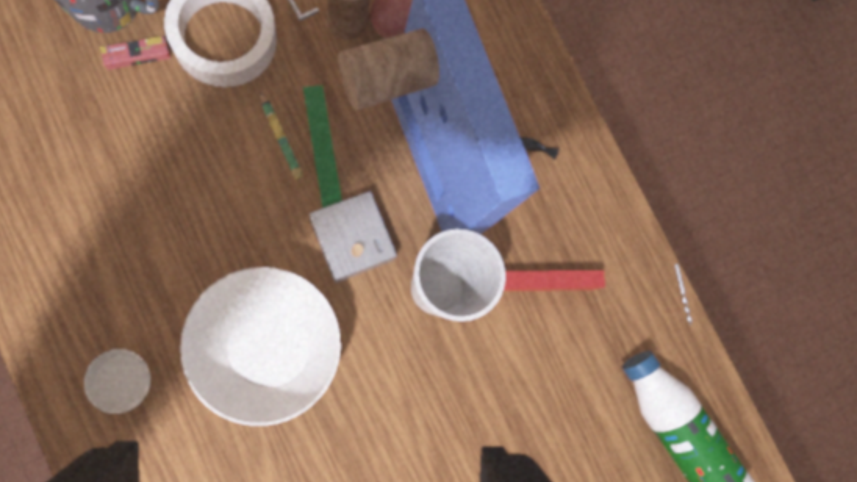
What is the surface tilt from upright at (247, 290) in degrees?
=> 27
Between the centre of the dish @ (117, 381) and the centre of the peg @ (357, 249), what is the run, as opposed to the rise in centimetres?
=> 23.2
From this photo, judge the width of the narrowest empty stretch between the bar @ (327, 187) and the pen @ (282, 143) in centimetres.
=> 1.3
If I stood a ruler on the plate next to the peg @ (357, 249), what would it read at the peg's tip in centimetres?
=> 0.9
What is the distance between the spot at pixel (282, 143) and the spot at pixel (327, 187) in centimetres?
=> 5.9
